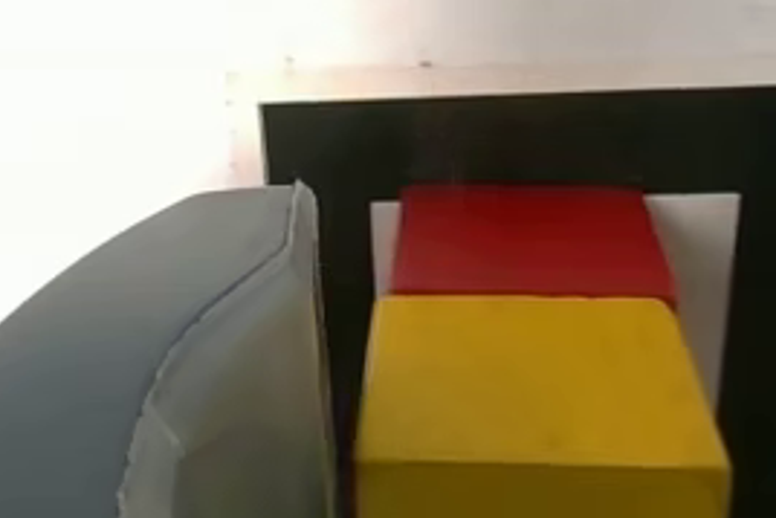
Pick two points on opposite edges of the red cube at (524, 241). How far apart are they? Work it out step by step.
Actual size ≈ 4.0 cm
Edges: (397, 235), (663, 249)
Size in pixels = √((663 - 397)² + (249 - 235)²) = 266 px
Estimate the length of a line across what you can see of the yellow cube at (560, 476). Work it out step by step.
Actual size ≈ 4.0 cm
Edges: (356, 472), (727, 481)
Size in pixels = √((727 - 356)² + (481 - 472)²) = 371 px
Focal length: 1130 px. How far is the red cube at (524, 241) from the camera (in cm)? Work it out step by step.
Depth = focal length × actual size / size in pixels = 1130 × 4.0 / 266 = 17.0 cm
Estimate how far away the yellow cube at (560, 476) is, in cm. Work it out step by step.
Depth = focal length × actual size / size in pixels = 1130 × 4.0 / 371 = 12.2 cm
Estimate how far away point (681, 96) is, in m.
0.180
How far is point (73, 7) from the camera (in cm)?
18.6
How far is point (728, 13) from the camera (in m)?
0.174
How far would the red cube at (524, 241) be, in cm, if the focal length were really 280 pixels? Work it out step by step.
Depth = focal length × actual size / size in pixels = 280 × 4.0 / 266 = 4.2 cm
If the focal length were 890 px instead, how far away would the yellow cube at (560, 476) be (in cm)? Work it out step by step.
Depth = focal length × actual size / size in pixels = 890 × 4.0 / 371 = 9.6 cm
